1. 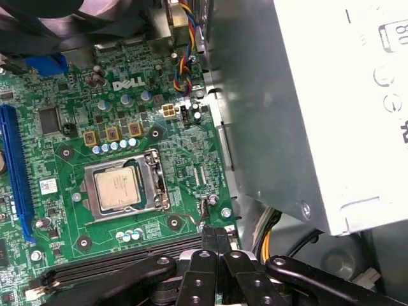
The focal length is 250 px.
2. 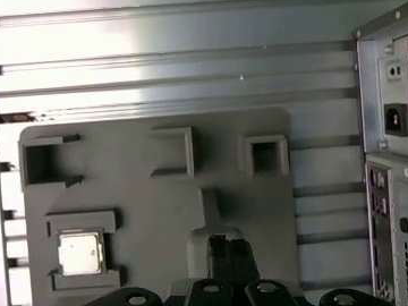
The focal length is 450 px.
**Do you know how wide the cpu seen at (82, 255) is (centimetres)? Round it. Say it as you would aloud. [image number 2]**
Four centimetres

